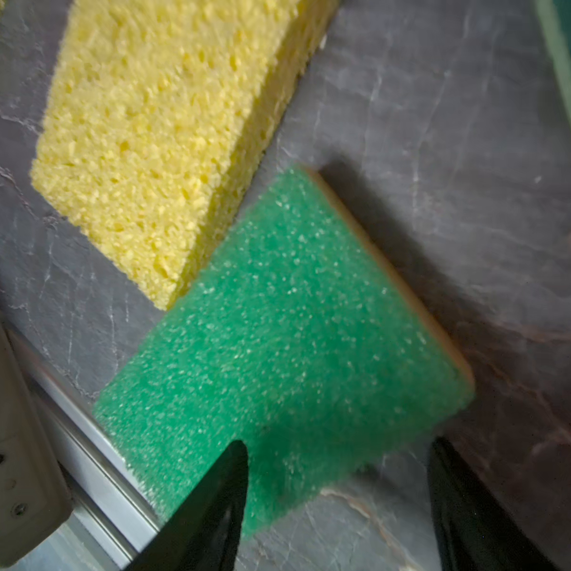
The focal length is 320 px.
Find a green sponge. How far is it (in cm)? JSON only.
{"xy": [299, 355], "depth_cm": 9.2}
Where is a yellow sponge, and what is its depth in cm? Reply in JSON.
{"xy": [175, 76], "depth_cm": 9.4}
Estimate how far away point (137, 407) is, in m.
0.120
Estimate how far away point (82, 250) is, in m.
0.139
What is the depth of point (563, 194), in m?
0.076
